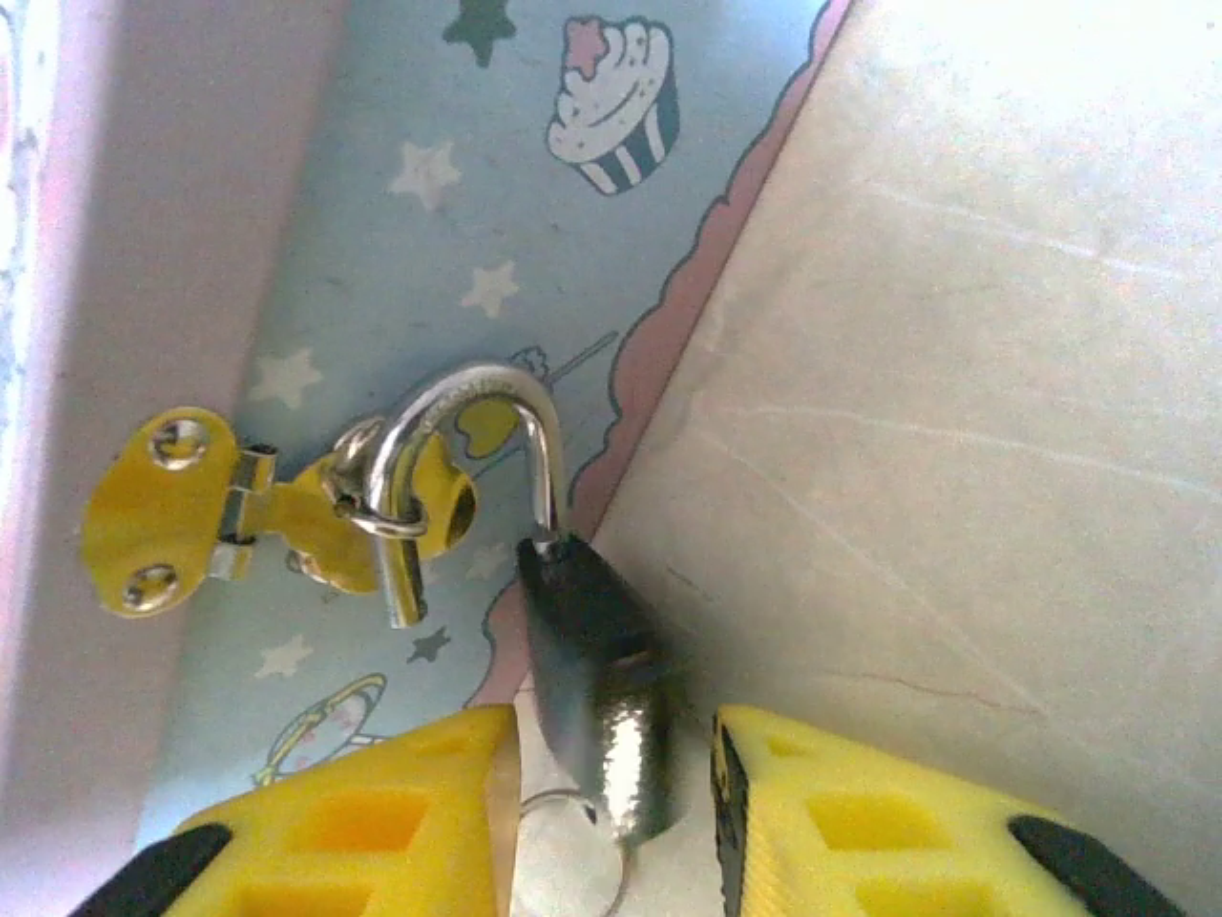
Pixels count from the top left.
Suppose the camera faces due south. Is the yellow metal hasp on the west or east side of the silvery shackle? east
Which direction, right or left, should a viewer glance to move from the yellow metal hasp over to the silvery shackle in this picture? right
